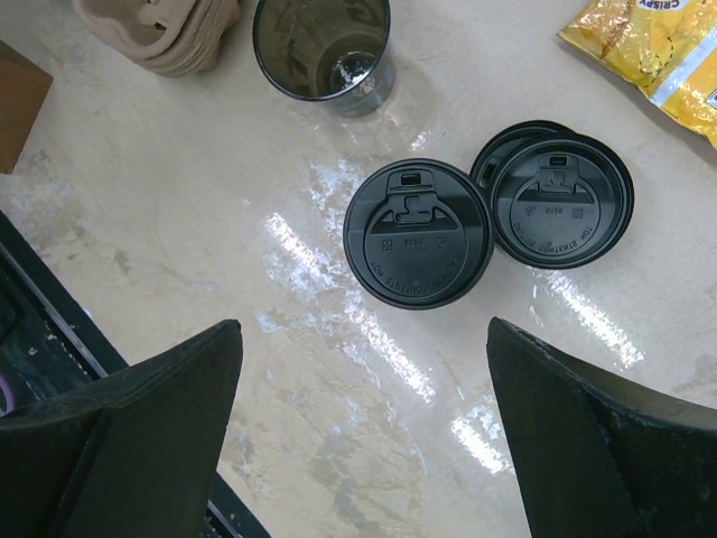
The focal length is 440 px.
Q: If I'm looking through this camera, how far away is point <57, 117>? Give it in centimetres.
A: around 43.1 cm
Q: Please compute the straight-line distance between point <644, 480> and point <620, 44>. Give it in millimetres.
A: around 321 mm
